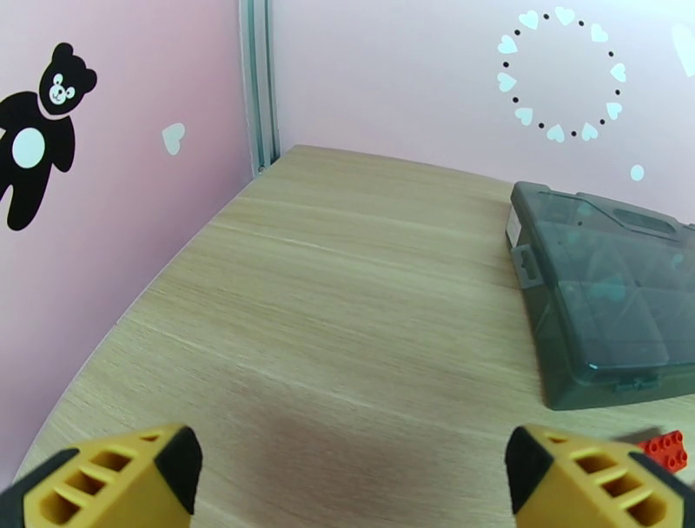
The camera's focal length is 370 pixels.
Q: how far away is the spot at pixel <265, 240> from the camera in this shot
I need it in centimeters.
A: 32.7 centimeters
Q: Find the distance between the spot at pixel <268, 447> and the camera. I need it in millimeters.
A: 186 millimeters
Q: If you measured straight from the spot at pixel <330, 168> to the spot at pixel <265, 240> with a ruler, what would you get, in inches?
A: 6.1 inches
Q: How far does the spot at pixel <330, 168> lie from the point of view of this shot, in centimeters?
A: 43.5 centimeters
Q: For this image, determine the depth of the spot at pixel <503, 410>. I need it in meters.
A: 0.201 meters
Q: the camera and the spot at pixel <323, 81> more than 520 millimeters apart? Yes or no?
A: No
